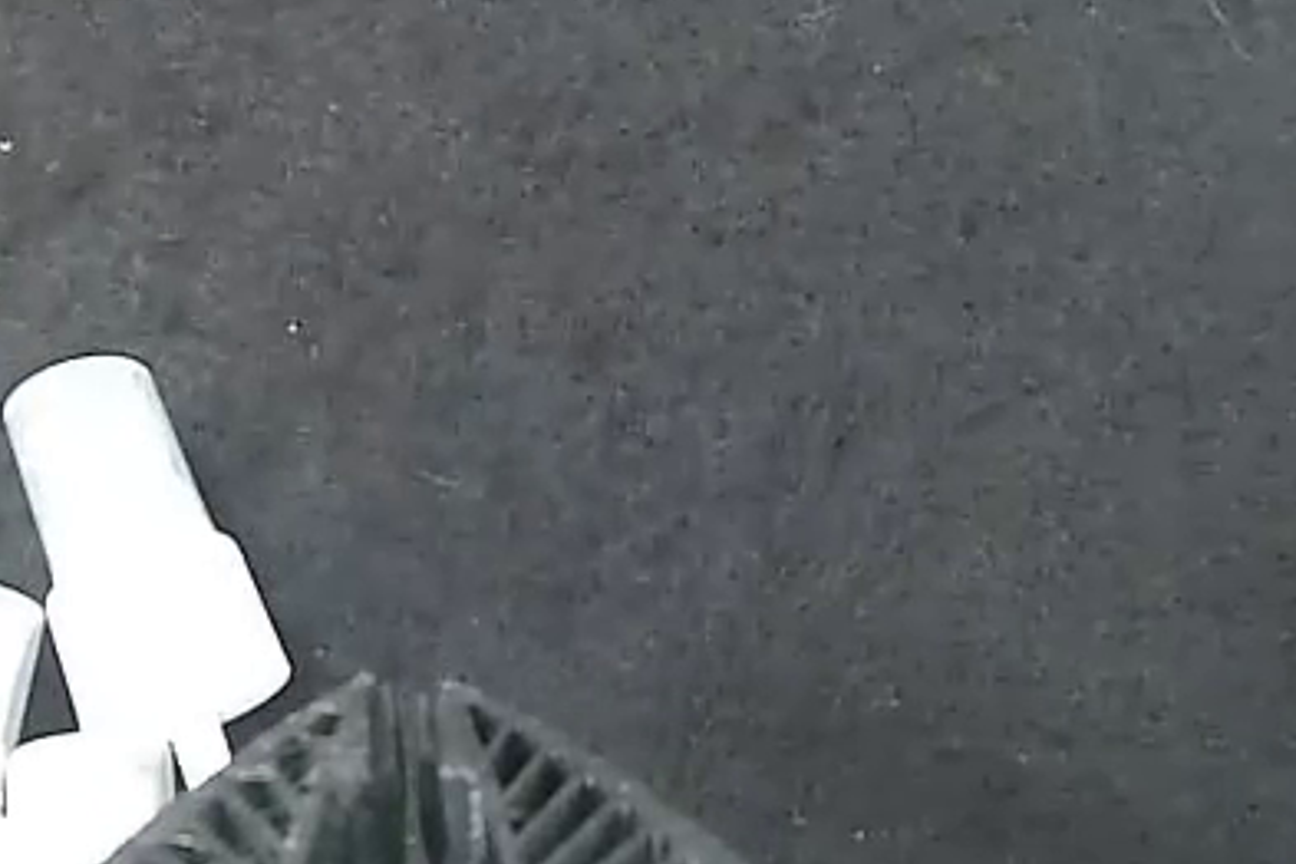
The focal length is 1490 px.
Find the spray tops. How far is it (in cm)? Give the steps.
Pixel: (136, 539)
Opposite edges: (48, 597), (229, 537)
Span in pixels = sqrt((229 - 48)^2 + (597 - 537)^2) = 191 px
Actual span ≈ 2.0 cm
Distance = focal length * actual span / span in pixels = 1490 * 2.0 / 191 = 15.6 cm
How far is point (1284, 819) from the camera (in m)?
0.16
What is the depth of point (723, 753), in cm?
16.4
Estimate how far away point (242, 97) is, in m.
0.19
